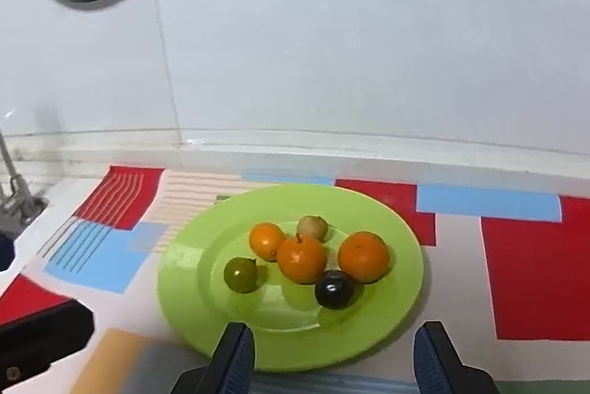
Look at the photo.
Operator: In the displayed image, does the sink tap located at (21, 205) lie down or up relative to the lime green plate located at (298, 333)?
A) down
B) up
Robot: B) up
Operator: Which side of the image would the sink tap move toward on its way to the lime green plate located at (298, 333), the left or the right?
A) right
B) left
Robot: A) right
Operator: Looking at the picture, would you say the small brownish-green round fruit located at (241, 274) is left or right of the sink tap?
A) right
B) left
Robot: A) right
